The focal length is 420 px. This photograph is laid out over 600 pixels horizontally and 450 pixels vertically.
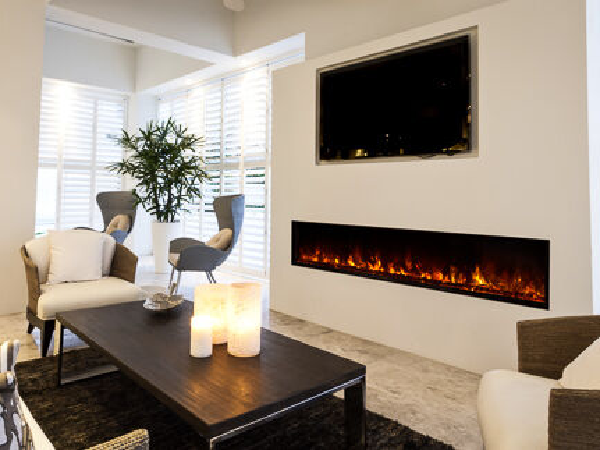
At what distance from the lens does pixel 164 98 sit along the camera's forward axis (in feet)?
23.9

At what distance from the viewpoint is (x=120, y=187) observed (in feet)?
23.5

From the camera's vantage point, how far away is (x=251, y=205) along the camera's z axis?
5.66 m

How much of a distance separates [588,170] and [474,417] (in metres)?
1.39

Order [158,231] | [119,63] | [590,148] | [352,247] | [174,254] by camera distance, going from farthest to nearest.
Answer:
[119,63], [158,231], [174,254], [352,247], [590,148]

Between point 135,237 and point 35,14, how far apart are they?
4075 millimetres

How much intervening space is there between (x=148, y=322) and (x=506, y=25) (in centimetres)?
265

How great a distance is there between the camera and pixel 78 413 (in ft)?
6.40

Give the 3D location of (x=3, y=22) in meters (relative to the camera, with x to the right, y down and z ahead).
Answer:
(-2.59, -1.76, 3.57)

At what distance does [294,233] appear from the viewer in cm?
383

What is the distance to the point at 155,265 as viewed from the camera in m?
5.85

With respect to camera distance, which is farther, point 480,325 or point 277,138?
point 277,138

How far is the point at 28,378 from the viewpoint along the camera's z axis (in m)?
2.28

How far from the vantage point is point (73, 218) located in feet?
21.9

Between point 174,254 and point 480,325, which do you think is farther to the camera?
point 174,254

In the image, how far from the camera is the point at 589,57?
2293mm

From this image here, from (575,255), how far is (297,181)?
217cm

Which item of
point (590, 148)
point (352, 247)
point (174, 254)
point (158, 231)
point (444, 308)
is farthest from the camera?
point (158, 231)

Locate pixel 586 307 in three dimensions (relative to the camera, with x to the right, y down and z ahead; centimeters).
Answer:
(149, 43, 227)

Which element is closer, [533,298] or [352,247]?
[533,298]

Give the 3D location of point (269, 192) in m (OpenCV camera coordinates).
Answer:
(-0.40, -0.41, 5.41)

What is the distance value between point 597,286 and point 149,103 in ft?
23.0

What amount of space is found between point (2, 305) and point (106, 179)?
3749 millimetres
